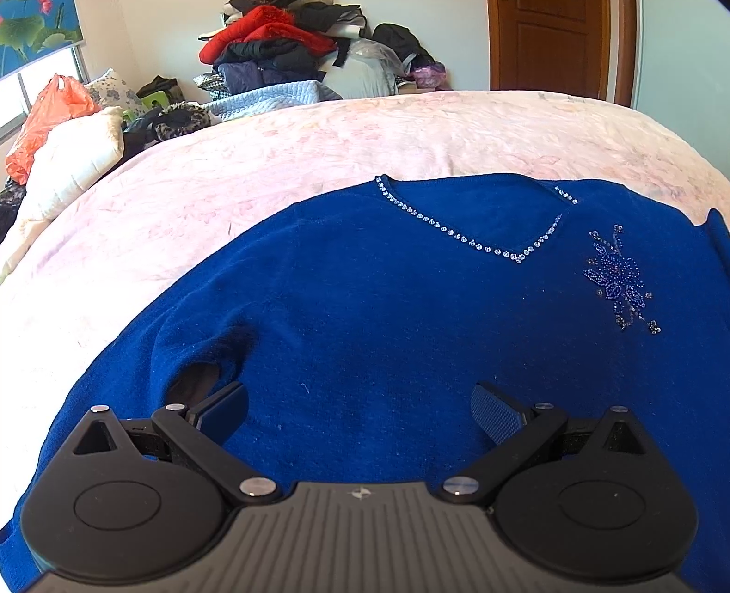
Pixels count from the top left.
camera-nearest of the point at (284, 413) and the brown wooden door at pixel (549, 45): point at (284, 413)
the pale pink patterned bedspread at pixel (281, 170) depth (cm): 40.5
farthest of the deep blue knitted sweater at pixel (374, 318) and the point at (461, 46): point at (461, 46)
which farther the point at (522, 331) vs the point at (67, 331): point at (67, 331)
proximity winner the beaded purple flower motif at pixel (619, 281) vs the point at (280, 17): beaded purple flower motif at pixel (619, 281)
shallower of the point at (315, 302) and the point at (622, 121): point at (315, 302)
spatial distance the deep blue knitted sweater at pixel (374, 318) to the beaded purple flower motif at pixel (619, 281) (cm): 19.1
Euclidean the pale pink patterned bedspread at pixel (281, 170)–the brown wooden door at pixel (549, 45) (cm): 234.3
